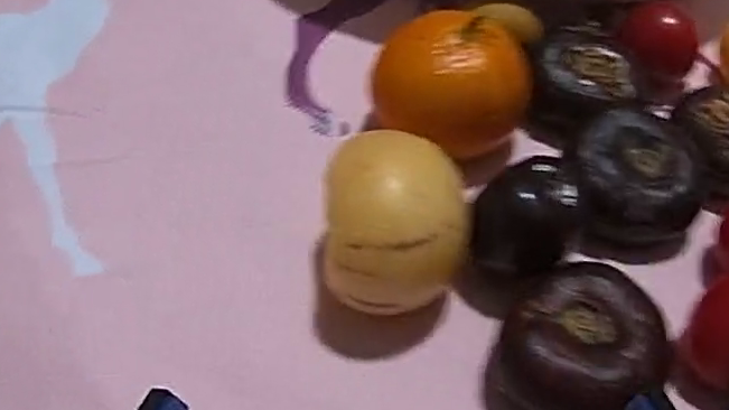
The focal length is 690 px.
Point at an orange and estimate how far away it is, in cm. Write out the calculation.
Position in the image: (449, 80)
Edges: (383, 47), (525, 111)
Size in the image = √((525 - 383)² + (111 - 47)²) = 156 px
True size ≈ 4.4 cm
Distance from the camera = focal length × true size / size in the image = 690 × 4.4 / 156 = 19.5 cm
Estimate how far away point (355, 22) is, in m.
0.250
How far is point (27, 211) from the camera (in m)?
0.183
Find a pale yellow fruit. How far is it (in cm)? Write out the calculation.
Position in the image: (400, 221)
Edges: (393, 314), (399, 133)
Size in the image = √((399 - 393)² + (314 - 133)²) = 181 px
True size ≈ 4.2 cm
Distance from the camera = focal length × true size / size in the image = 690 × 4.2 / 181 = 16.0 cm
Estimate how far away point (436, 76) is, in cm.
18.3
